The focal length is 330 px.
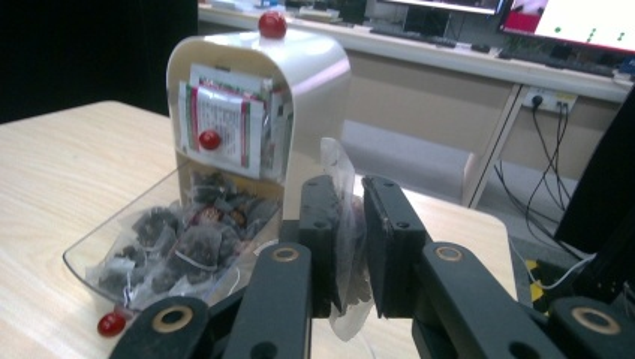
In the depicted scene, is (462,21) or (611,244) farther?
(462,21)

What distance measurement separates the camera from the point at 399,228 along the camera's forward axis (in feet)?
0.244

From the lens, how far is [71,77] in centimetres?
104.5

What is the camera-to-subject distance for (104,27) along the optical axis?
106.6cm

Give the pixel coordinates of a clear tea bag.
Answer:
(340, 217)

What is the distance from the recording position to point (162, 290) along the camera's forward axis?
0.788 ft

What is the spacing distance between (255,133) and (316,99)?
0.215 ft

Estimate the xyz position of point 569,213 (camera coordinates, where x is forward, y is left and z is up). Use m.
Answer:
(1.314, -1.029, -0.138)

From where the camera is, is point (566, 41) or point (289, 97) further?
point (566, 41)

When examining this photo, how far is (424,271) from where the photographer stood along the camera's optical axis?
69 mm

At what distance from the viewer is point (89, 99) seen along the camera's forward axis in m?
1.108

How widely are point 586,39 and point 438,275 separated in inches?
75.92

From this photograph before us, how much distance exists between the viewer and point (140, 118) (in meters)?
0.622

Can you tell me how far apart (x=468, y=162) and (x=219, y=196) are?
6.448ft

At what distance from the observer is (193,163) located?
33.0 centimetres

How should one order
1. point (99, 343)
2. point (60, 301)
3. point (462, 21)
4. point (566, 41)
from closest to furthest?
point (99, 343)
point (60, 301)
point (566, 41)
point (462, 21)

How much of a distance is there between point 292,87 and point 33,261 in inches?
11.82

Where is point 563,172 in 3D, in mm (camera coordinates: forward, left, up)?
(1409, -1077, 28)
